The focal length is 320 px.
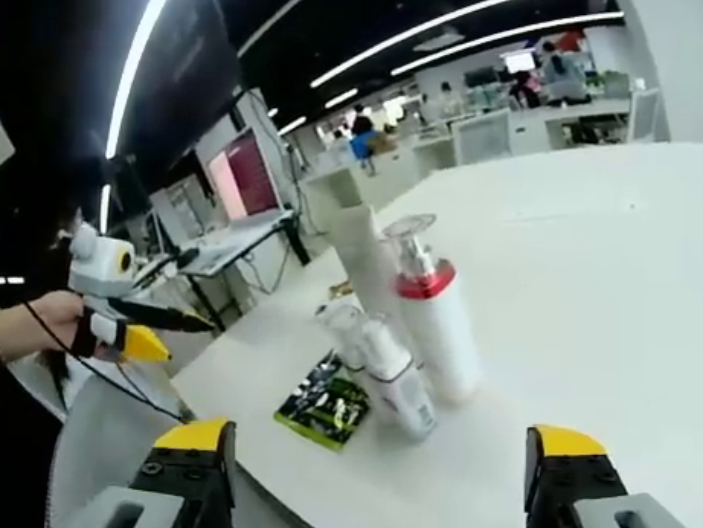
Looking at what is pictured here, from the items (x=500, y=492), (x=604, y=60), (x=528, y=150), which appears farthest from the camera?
(x=604, y=60)

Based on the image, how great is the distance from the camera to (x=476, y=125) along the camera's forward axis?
1677 mm

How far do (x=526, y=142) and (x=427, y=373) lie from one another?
2.303m

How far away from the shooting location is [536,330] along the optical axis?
294 mm

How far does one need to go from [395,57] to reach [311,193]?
3072 millimetres

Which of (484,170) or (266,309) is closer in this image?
(266,309)

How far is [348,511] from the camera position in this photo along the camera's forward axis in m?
0.199

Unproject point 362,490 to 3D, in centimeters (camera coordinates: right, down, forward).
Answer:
(0.6, 18.3, 21.4)

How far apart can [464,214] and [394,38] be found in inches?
191.49

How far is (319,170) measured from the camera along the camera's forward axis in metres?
3.689

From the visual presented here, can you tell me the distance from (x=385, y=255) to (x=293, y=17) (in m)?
4.100

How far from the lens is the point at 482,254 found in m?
0.490

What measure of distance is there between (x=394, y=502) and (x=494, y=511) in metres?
0.078

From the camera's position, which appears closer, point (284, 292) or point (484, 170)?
point (284, 292)

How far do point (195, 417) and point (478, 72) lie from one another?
5.860 m

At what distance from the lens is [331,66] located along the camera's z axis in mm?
4529

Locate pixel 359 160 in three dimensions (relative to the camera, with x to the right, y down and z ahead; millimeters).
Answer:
(70, -1037, 3133)

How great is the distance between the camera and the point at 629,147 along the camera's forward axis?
0.689 meters

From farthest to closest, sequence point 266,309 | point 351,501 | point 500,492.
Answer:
1. point 266,309
2. point 351,501
3. point 500,492

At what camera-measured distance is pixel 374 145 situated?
3088 millimetres

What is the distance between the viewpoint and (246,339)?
1.842ft

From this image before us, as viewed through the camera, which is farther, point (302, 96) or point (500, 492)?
point (302, 96)

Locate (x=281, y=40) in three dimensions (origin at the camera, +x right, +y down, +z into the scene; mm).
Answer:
(-965, -2959, 3444)
